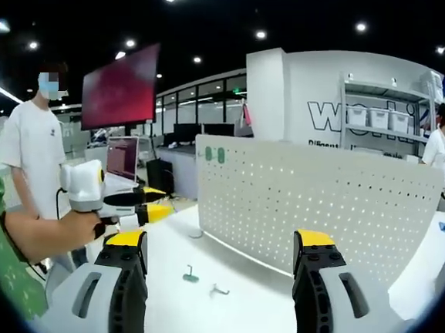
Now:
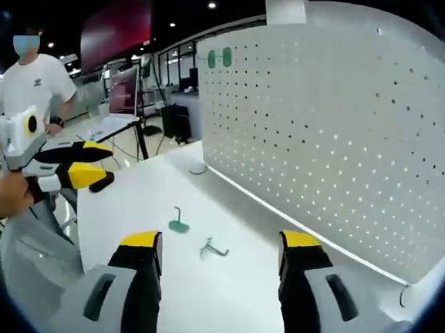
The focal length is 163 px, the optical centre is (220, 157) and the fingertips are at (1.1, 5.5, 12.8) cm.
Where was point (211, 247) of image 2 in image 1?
[216, 289]
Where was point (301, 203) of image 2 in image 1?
[284, 259]
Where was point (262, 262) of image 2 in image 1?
[256, 298]
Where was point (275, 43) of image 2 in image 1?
[259, 153]
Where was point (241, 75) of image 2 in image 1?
[232, 171]
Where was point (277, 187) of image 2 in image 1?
[262, 248]
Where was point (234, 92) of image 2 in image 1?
[226, 183]
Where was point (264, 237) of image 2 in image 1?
[260, 283]
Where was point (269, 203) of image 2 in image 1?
[259, 259]
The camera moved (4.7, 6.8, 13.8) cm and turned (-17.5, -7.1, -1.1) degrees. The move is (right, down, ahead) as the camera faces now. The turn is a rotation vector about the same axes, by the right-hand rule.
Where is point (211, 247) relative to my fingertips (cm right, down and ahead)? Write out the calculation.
In image 1: (216, 289)
Lens distortion: too large to triangulate
Depth by eye ≈ 26.6 cm
Right of the camera ≈ -1.7 cm
Down from the camera ≈ 16.4 cm
Offset = (right, down, depth) - fingertips = (-1.7, 16.4, 26.6) - (1.1, 5.5, 12.8) = (-2.8, 10.9, 13.8) cm
Is that point where the fingertips would close? no
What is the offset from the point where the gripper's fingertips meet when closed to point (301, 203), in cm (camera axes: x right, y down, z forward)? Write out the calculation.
In image 1: (284, 259)
Lens distortion: too large to triangulate
Depth by eye ≈ 27.7 cm
Right of the camera ≈ 15.5 cm
Down from the camera ≈ 8.9 cm
Offset = (right, down, depth) - fingertips = (15.5, 8.9, 27.7) - (1.1, 5.5, 12.8) = (14.4, 3.4, 14.9) cm
Is that point where the fingertips would close? no
